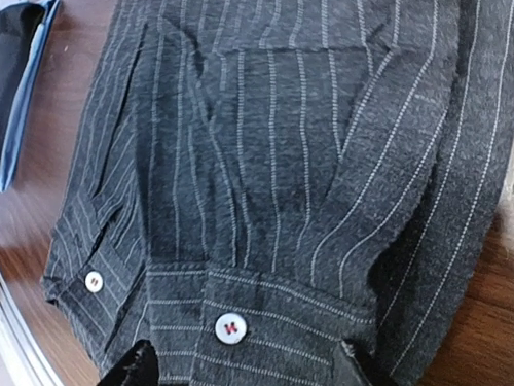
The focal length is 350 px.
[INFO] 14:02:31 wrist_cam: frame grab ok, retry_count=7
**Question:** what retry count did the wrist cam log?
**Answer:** The wrist cam logged a retry count of 7.

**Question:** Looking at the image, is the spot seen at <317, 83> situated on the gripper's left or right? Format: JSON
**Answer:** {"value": "right"}

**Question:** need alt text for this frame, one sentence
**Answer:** A dark grey pinstriped garment with white buttons lies on a brown wooden surface, with dark gripper tips at the bottom edge.

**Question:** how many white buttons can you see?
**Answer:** two

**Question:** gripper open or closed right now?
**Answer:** open

